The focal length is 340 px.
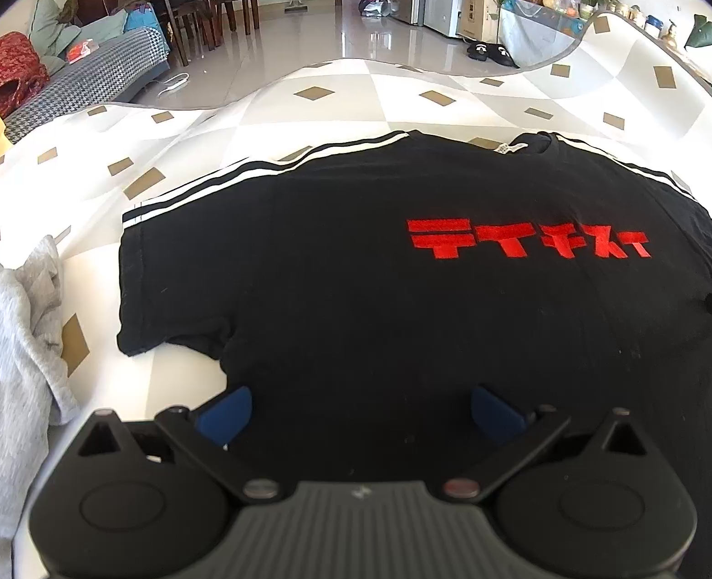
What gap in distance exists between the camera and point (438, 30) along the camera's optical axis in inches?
73.70

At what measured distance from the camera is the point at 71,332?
0.173 m

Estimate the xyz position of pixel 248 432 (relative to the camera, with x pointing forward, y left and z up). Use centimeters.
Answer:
(13.2, 4.6, -6.1)

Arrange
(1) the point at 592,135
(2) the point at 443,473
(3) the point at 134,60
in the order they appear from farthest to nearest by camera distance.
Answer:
(3) the point at 134,60
(1) the point at 592,135
(2) the point at 443,473

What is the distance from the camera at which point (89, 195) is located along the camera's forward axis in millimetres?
384

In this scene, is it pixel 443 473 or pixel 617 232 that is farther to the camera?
pixel 617 232

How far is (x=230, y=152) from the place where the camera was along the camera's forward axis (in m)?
0.307

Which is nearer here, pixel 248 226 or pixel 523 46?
pixel 248 226

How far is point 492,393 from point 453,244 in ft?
0.328

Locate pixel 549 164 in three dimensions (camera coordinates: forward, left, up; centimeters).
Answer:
(25.1, -17.0, 11.3)

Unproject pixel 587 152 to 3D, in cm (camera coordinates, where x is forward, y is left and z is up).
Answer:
(27.7, -24.5, 15.0)

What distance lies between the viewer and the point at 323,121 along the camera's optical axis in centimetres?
34.7

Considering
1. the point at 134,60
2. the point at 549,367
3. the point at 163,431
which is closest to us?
the point at 163,431

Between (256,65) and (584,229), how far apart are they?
1.768 metres

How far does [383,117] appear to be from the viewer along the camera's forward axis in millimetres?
363

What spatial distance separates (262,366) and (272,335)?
0.018m

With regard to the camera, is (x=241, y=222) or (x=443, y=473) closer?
(x=443, y=473)

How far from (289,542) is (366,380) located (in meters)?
0.106

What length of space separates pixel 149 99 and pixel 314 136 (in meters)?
1.479

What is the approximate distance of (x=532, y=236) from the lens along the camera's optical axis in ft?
0.664

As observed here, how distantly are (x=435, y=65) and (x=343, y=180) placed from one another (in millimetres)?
1727

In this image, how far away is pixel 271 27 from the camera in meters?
2.220

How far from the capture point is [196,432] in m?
0.076
